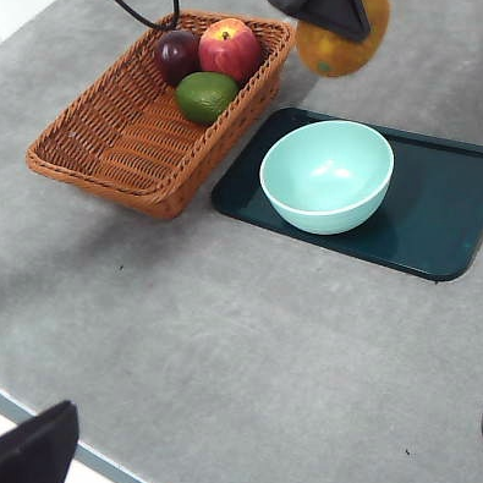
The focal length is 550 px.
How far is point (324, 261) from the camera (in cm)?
50.6
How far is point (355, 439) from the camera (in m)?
0.406
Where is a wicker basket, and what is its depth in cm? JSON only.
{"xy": [125, 144], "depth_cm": 64.2}
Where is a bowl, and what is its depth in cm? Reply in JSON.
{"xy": [325, 175], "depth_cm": 54.3}
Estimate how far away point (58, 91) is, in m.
0.750
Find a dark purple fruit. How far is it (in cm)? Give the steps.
Position in the image: (176, 54)
Opposite edges: (154, 58), (197, 58)
Size in the image = 197 − 154 = 43 px
True size ≈ 5.3 cm
Depth = focal length × true size / size in the image = 550 × 5.3 / 43 = 67.8 cm
